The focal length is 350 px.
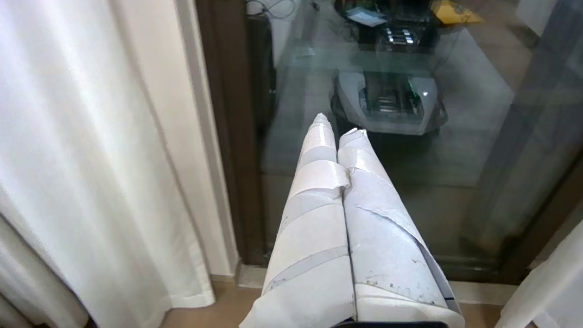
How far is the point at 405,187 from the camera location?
1.106m

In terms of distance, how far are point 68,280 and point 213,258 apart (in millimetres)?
442

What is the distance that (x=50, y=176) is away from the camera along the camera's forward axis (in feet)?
2.374

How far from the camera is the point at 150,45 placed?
2.378 feet

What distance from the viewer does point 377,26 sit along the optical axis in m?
0.786

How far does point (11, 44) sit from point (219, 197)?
600 millimetres

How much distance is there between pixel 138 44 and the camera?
2.356ft

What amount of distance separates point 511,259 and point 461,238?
20.5 cm

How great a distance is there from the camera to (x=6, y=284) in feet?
3.217

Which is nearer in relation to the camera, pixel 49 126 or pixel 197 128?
pixel 49 126

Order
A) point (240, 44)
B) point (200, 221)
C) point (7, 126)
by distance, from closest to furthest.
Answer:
point (7, 126)
point (240, 44)
point (200, 221)

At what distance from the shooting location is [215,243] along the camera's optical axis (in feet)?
3.793

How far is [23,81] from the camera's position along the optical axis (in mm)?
614

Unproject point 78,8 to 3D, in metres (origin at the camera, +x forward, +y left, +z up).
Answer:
(0.584, 0.342, 0.250)

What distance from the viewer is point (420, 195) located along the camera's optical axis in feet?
3.701

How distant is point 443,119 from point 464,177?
238 millimetres

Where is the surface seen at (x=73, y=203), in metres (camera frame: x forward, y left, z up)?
(0.784, 0.475, -0.086)

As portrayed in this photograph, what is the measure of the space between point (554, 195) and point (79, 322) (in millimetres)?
1546

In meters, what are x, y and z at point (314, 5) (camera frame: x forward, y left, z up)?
(0.767, -0.049, 0.340)

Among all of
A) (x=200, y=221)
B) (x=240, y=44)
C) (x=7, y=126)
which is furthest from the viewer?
(x=200, y=221)

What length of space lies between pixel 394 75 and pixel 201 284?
34.96 inches

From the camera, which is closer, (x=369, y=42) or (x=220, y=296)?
(x=369, y=42)
